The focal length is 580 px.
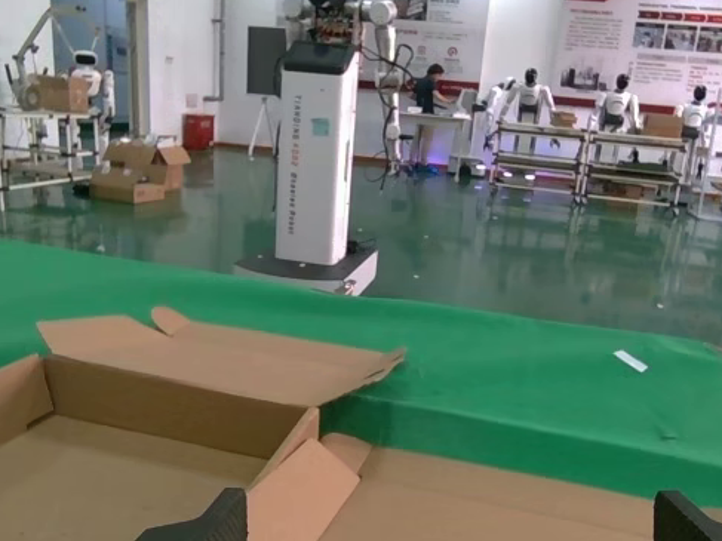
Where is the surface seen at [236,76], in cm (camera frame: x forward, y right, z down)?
(706.7, -148.3, -233.5)

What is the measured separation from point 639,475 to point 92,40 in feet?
20.949

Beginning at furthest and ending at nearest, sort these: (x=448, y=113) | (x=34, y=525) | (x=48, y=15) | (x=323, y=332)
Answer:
(x=448, y=113)
(x=48, y=15)
(x=323, y=332)
(x=34, y=525)

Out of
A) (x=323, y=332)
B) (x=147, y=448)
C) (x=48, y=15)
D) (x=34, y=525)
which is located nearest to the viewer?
(x=34, y=525)

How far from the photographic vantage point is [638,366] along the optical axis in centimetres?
64.9

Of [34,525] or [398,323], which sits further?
[398,323]

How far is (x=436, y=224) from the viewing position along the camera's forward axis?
4.638 m

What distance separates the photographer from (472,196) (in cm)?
572.0

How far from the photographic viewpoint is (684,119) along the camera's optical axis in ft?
17.911

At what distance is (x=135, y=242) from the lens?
12.507 ft

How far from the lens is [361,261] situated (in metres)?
2.795

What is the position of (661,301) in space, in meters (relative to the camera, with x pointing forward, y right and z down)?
(3.249, 1.753, 0.182)

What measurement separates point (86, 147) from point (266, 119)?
7.086 ft

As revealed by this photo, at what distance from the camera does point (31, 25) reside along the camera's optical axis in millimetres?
5261

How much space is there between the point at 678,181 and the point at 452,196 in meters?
2.281

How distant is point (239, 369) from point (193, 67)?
702.0 centimetres

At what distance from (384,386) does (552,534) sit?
21.5 cm

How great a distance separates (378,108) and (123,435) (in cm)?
618.0

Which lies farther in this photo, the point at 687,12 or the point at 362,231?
the point at 687,12

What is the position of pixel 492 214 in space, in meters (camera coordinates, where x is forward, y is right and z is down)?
(5.112, 1.182, -0.503)

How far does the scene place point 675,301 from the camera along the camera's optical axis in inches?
128.47

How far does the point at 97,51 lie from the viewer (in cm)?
587.4

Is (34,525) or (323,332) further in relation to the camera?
(323,332)
